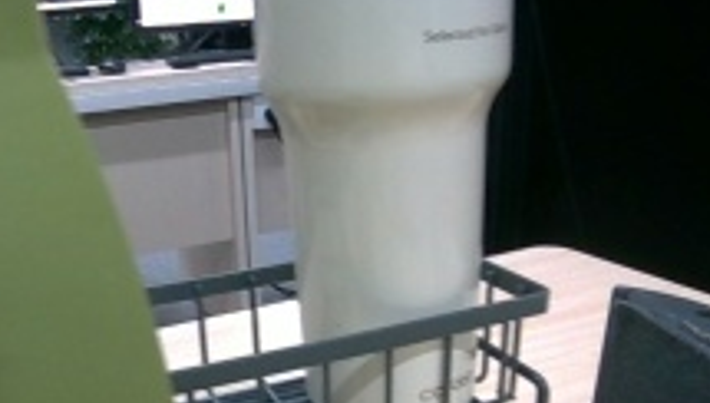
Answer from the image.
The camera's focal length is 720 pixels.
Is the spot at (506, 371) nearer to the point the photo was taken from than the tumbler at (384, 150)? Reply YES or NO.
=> NO
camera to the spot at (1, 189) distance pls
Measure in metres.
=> Approximately 0.100 metres.
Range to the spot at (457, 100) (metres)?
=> Approximately 0.270 metres.
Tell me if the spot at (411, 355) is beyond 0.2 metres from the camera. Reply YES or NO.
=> YES
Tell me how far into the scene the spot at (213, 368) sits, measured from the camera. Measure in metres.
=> About 0.248 metres from the camera.
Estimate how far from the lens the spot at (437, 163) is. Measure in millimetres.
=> Looks like 280 millimetres.
